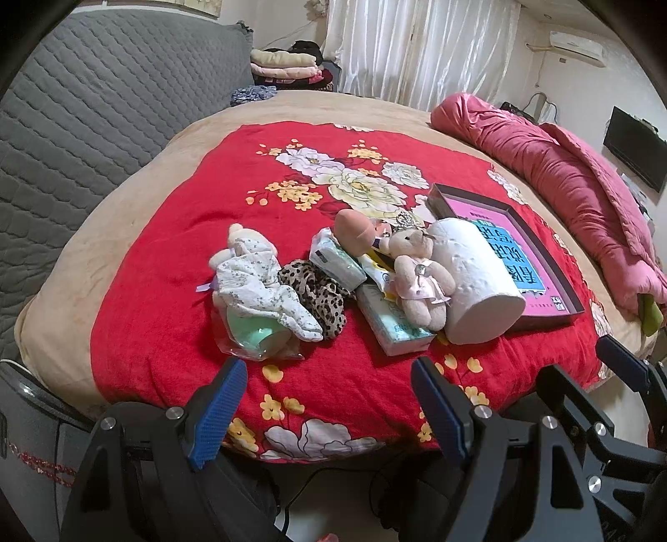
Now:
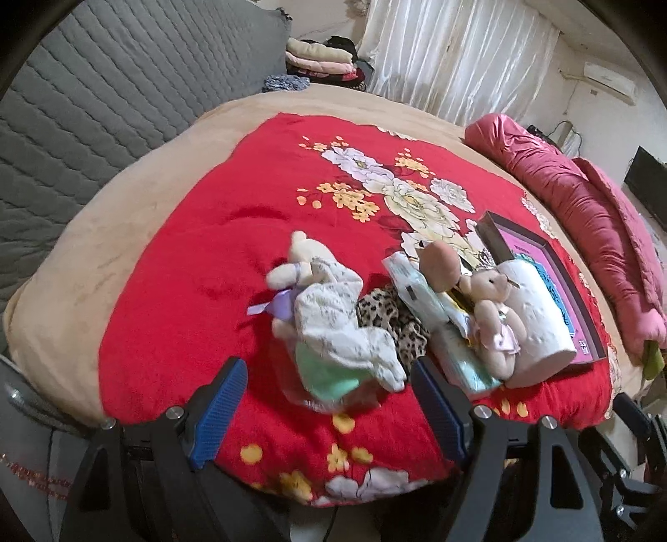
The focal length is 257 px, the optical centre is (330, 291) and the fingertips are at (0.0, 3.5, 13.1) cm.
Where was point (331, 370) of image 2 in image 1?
[248, 322]
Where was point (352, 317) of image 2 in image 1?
[265, 279]
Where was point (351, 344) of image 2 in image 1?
[253, 295]
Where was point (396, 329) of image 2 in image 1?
[315, 290]
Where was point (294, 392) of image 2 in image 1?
[226, 345]
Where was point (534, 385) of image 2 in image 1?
[489, 341]
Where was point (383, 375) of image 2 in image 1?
[287, 322]
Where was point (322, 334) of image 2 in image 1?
[231, 290]
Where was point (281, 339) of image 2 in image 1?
[217, 306]
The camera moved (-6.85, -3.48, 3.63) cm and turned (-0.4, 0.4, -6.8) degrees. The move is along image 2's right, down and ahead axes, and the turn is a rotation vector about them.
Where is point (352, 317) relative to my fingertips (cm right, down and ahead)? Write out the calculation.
Same point in image 1: (265, 279)
Lens distortion: small
Without the rotation = (265, 279) rotated by (0.4, -0.4, 6.8) degrees = (265, 269)
Parallax in x = 265 - 352 = -87 px
Pixels from centre = 265 - 330 = -65 px
Depth = (focal length * move right - pixels from centre * move ahead) / parallax = (257 * (-6.85) - (-65) * 3.63) / (-87) = (-1760.45 - (-235.95)) / (-87) = -1524.5 / (-87) = 17.5 cm
Right of the camera = (x - centre x) * depth / focal length = (352 - 330) * 17.5 / 257 = 1.5 cm
Down from the camera = (y - centre y) * depth / focal length = (317 - 291) * 17.5 / 257 = 1.8 cm
From the fingertips = (right, down, depth) - fingertips = (1.5, 1.8, 17.5) - (0.0, 3.5, 13.1) = (1.5, -1.7, 4.4) cm
Between the fingers? no
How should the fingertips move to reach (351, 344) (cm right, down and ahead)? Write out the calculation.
Same point in image 1: (253, 295)
Lens distortion: small
Without the rotation = (253, 295) rotated by (0.4, -0.4, 6.8) degrees = (251, 284)
Parallax in x = 251 - 351 = -100 px
Pixels from centre = 251 - 330 = -79 px
Depth = (focal length * move right - pixels from centre * move ahead) / parallax = (257 * (-6.85) - (-79) * 3.63) / (-100) = (-1760.45 - (-286.77)) / (-100) = -1473.68 / (-100) = 14.7 cm
Right of the camera = (x - centre x) * depth / focal length = (351 - 330) * 14.7 / 257 = 1.2 cm
Down from the camera = (y - centre y) * depth / focal length = (344 - 291) * 14.7 / 257 = 3.0 cm
From the fingertips = (right, down, depth) - fingertips = (1.2, 3.0, 14.7) - (0.0, 3.5, 13.1) = (1.2, -0.5, 1.6) cm
Between the fingers? no
